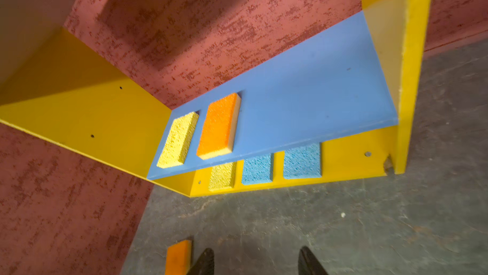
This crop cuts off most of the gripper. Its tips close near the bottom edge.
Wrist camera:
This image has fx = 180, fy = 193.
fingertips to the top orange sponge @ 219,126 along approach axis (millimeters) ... 245
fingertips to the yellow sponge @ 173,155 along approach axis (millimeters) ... 275
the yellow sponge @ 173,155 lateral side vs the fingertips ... left
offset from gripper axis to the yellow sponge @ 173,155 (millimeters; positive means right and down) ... -169, 78
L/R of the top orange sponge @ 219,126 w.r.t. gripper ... left
